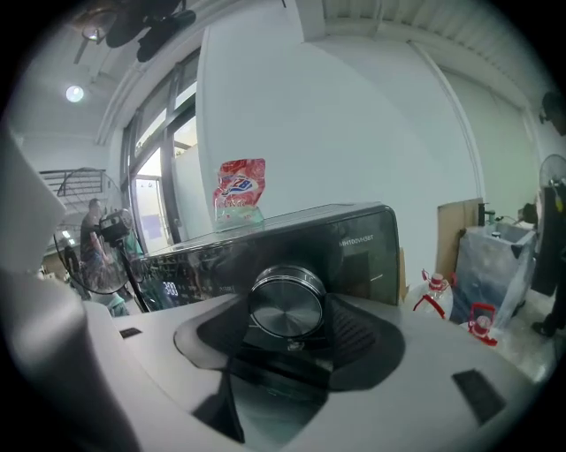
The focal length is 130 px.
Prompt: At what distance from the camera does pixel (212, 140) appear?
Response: Approximately 36.7 inches.

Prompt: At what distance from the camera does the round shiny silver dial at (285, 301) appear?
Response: Approximately 3.7 inches.

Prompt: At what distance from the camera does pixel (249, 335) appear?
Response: Approximately 4.5 inches.

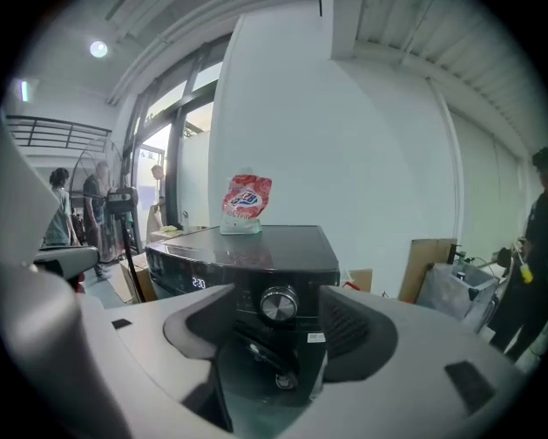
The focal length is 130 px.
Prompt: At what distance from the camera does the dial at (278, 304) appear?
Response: Approximately 7.9 inches.

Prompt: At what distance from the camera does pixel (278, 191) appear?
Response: Approximately 39.1 inches.

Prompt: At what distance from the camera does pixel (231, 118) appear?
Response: Approximately 39.5 inches.

